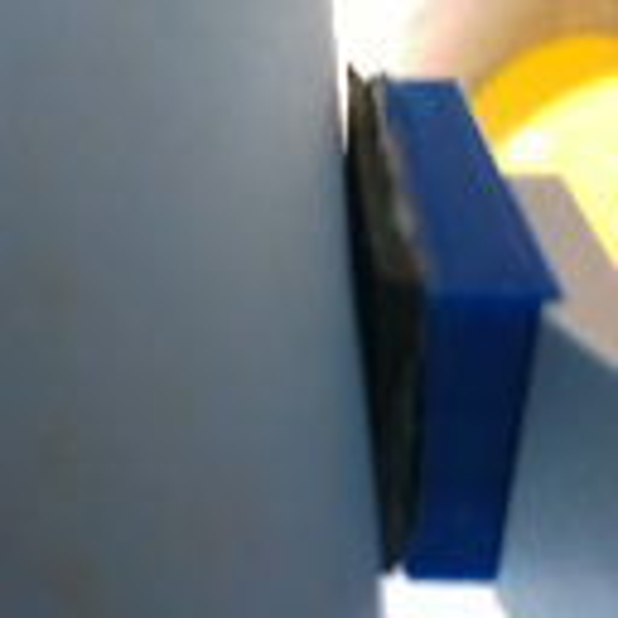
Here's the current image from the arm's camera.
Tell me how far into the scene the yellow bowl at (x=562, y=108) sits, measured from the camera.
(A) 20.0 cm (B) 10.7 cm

A

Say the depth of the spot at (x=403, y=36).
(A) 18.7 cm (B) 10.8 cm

A

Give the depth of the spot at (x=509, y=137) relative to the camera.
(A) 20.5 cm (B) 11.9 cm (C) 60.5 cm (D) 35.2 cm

A

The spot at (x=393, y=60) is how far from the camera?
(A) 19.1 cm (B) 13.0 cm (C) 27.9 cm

A

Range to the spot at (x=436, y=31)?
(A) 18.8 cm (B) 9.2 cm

A

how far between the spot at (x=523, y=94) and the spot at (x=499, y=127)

1.1 cm.

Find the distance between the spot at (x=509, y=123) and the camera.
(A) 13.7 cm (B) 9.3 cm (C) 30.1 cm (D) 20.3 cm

D

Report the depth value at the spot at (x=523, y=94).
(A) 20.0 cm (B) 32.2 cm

A

